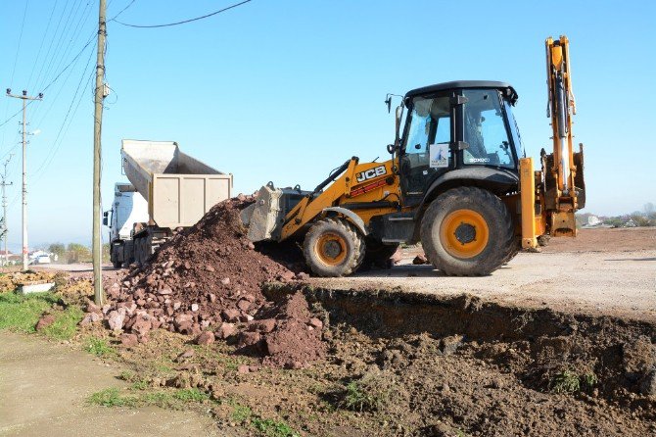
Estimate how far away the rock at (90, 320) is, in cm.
1006.2
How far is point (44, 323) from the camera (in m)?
10.23
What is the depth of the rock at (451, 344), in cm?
680.1
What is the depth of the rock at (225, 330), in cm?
885.9
